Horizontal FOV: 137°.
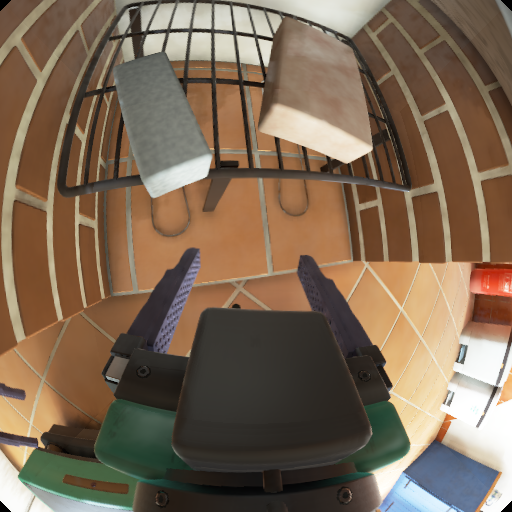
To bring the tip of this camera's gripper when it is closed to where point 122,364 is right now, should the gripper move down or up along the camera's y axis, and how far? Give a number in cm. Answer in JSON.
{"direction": "down", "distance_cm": 3.4}

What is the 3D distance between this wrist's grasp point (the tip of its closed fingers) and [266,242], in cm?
23.1

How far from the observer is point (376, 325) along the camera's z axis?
0.536 m

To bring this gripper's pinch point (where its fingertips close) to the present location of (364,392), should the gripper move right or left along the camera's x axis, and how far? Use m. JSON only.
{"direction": "right", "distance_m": 0.037}

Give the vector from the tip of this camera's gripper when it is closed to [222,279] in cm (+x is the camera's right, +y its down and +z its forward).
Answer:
(-5.4, 3.7, 20.1)

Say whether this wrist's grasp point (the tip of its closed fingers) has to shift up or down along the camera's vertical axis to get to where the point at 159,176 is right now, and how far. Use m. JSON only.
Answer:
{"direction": "up", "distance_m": 0.054}

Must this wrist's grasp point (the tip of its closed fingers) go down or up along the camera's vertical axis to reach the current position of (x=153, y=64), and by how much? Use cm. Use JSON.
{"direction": "up", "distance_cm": 16.2}

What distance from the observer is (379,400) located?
0.148 ft

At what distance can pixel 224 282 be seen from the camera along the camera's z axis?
0.372m

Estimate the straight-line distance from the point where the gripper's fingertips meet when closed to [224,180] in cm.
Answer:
9.9

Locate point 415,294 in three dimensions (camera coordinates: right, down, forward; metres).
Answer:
(0.569, 0.137, 0.605)

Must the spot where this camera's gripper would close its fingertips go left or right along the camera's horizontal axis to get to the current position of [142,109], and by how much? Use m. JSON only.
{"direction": "left", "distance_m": 0.076}

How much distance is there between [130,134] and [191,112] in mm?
46

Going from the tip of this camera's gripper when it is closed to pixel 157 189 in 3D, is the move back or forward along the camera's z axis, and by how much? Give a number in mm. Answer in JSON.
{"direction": "back", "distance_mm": 33}

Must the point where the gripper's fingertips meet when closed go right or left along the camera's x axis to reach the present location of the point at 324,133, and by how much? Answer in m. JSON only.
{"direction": "right", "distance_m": 0.067}

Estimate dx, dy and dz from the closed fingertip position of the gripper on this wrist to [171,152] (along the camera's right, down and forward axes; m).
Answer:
(-0.050, -0.071, -0.049)

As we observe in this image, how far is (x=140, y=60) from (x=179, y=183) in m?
0.125

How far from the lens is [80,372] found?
301 mm

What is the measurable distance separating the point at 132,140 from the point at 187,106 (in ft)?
0.152

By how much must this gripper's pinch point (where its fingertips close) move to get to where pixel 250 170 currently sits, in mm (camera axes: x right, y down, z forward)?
(0, -79, 9)
